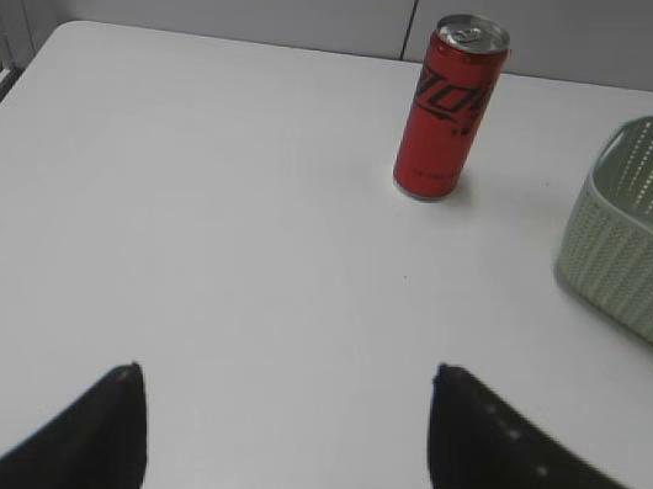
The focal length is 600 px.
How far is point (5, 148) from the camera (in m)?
0.541
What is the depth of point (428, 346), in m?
0.422
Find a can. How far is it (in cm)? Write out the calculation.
Position in the image: (452, 107)
Endpoints: (410, 194), (481, 17)
Apparent size = sqrt((481 - 410)^2 + (194 - 17)^2) = 191 px
Real size: about 14.9 cm
Depth = focal length * real size / apparent size = 600 * 14.9 / 191 = 46.8 cm
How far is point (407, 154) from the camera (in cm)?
51.0
